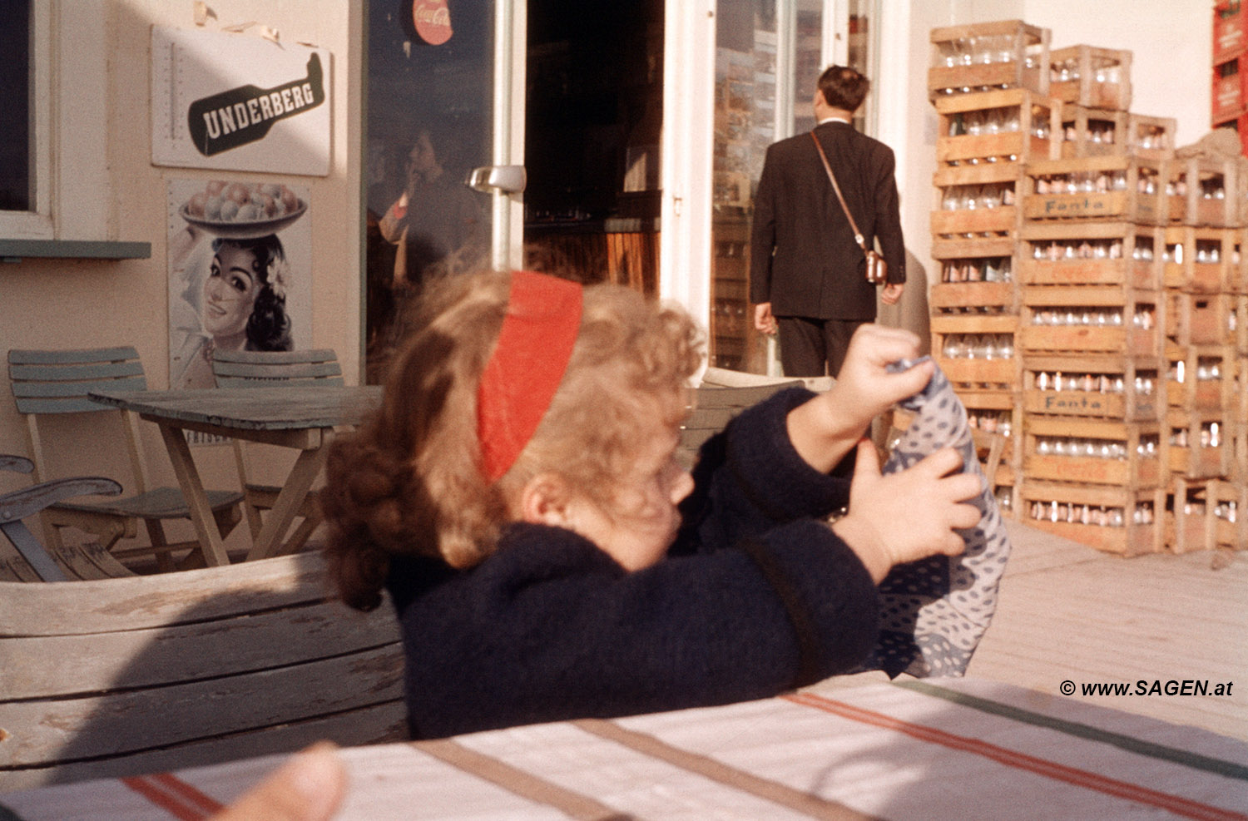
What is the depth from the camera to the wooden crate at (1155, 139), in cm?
728.5
